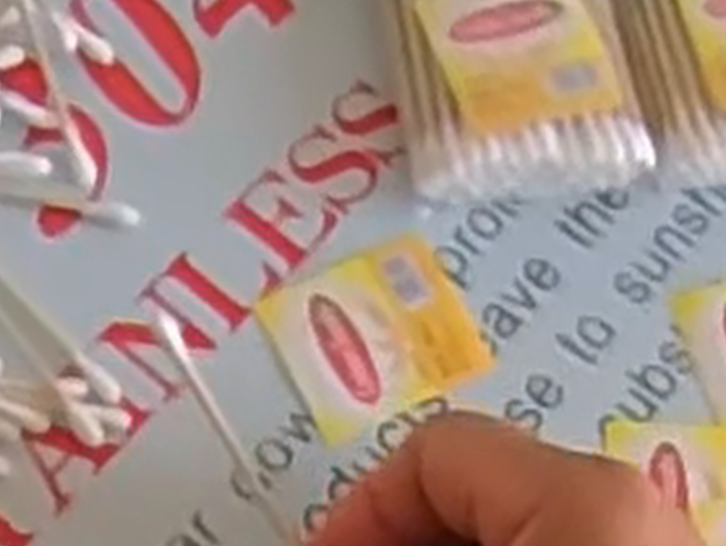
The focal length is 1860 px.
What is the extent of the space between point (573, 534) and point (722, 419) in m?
0.106

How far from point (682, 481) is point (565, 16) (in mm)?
116

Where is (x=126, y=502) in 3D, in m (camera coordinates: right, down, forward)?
(-0.051, 0.050, 0.405)

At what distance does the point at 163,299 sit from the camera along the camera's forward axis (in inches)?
16.88

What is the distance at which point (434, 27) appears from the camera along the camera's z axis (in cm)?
44.3

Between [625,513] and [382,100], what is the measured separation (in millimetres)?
159

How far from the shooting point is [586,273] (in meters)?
0.437

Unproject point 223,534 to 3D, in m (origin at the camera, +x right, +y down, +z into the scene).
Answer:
(-0.030, 0.056, 0.402)

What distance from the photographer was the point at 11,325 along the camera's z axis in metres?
0.421

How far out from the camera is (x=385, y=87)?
456 millimetres

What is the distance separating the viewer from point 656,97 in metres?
0.450

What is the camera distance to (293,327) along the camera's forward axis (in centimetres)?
42.5

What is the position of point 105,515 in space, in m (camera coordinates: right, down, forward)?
(-0.055, 0.052, 0.404)

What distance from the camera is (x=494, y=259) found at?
43.7 cm

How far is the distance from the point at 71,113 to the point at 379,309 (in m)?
0.088

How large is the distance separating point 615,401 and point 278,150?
0.330 feet

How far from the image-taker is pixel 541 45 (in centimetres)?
44.3

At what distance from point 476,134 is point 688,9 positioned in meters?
0.067
